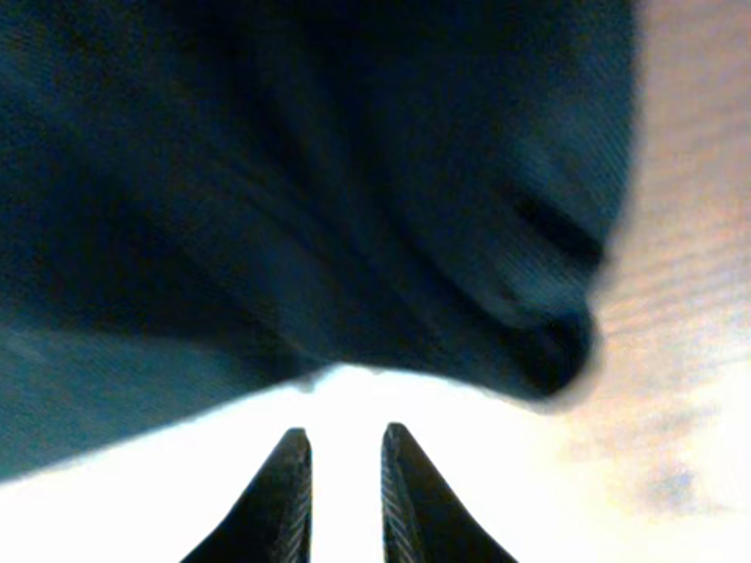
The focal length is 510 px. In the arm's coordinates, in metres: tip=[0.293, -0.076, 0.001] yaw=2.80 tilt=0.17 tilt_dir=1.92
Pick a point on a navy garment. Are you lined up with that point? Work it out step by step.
Navy garment: at (196, 197)
Where the gripper would land: (334, 402)
Offset right in the image: about -0.023 m
Offset up in the image: about 0.046 m
Image right, in the arm's axes = (cos(yaw), sin(yaw)) = (cos(2.80), sin(2.80)) = (-0.942, 0.335)
Image up, in the arm's axes = (-sin(yaw), cos(yaw)) = (-0.335, -0.942)
Move = offset right * image right + offset up * image up = -0.023 * (-0.942, 0.335) + 0.046 * (-0.335, -0.942) = (0.006, -0.051) m
Target = tip + move = (0.293, -0.076) + (0.006, -0.051) = (0.299, -0.127) m
Length of the move = sqrt(0.006^2 + (-0.051)^2) = 0.051 m
Lined up (within 0.02 m)? 0.051 >= 0.02, so no
